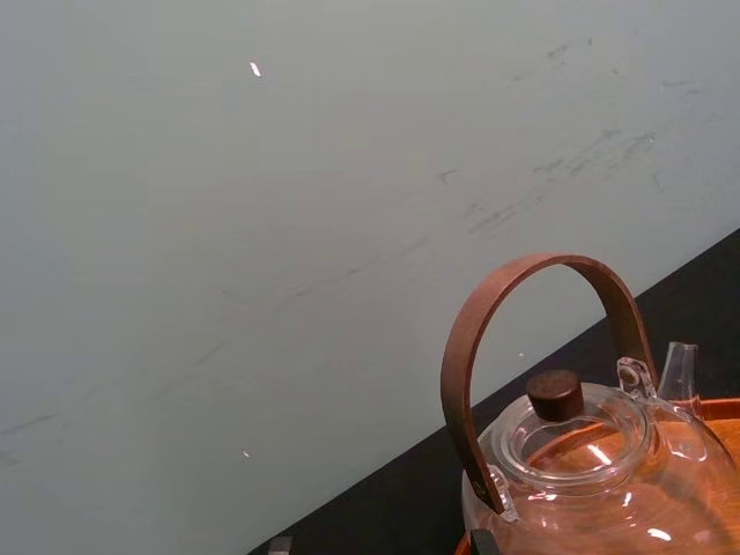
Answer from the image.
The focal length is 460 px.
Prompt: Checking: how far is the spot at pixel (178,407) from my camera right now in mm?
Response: 389 mm

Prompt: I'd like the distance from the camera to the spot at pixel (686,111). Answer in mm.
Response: 477 mm

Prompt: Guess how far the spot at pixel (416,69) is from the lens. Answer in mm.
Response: 391 mm

